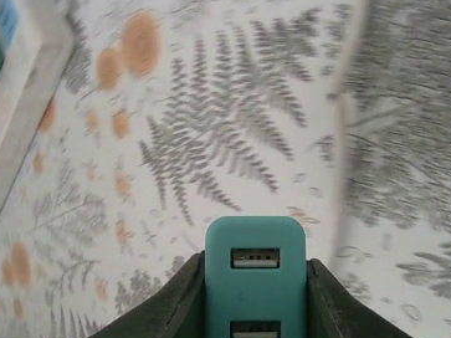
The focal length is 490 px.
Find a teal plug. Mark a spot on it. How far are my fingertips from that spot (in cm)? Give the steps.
Where the fingertips would meet: pixel (257, 267), depth ≈ 14.9 cm
Teal plug: pixel (256, 321), depth ≈ 11.8 cm
Forward = object depth - fingertip depth = 11.8 - 14.9 = -3.1 cm
Right of the fingertips ≈ 0.0 cm
Down from the fingertips ≈ 0.9 cm
Distance = sqrt(forward^2 + right^2 + down^2) = sqrt((-3.1)^2 + 0.0^2 + 0.9^2) = 3.2 cm
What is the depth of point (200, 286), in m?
0.12
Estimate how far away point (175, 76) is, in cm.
29.1
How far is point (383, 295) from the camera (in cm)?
21.7
